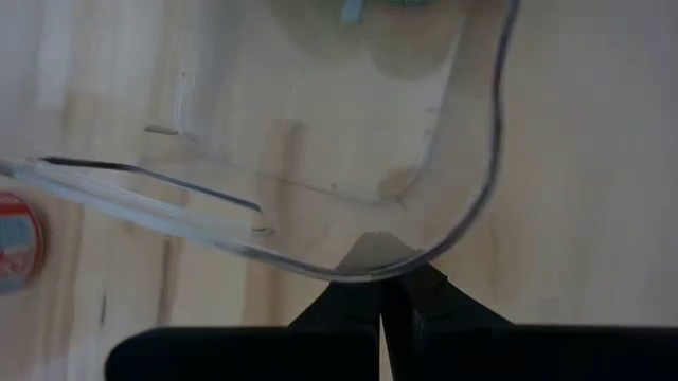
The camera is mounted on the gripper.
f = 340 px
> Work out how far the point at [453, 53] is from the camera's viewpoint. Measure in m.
About 0.171 meters.
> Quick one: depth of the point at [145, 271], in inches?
About 8.1 inches.
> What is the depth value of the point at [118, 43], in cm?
About 20.9 centimeters.
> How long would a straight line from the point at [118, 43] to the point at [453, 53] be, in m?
About 0.199 meters.
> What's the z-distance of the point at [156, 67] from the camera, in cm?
About 20.4 centimeters.
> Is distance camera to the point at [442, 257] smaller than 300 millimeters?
Yes.
